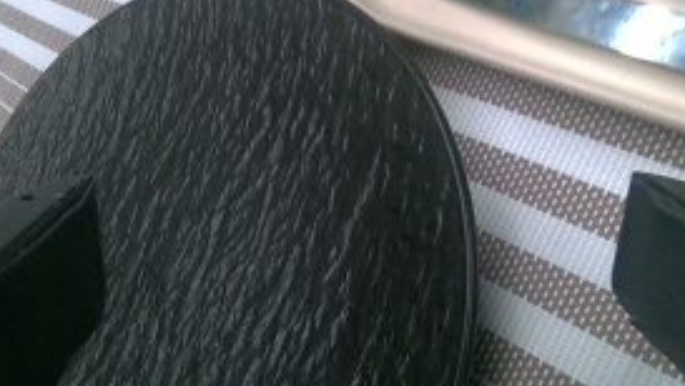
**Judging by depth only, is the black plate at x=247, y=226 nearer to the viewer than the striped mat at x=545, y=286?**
No.

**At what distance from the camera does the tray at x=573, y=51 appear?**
15.0 cm.

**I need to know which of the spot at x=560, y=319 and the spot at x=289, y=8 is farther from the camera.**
The spot at x=289, y=8.

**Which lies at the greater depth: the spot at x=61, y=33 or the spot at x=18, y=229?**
The spot at x=61, y=33.

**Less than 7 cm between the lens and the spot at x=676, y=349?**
No.

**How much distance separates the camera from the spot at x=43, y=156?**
21.2 cm.

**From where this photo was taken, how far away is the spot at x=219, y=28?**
18.8 cm.

